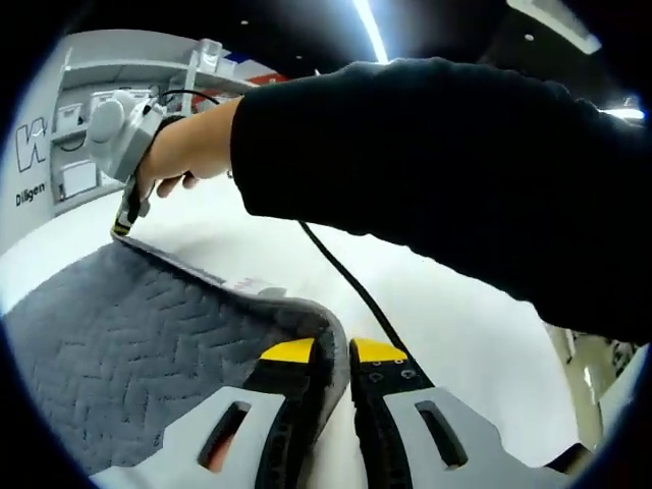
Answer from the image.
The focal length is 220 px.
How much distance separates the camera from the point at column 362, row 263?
24.0 cm
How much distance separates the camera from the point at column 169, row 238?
24.5 cm
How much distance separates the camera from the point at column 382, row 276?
21.9 cm
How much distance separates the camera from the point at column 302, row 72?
322.5 cm
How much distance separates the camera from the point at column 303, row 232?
30.1 cm
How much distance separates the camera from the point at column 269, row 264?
21.5 cm
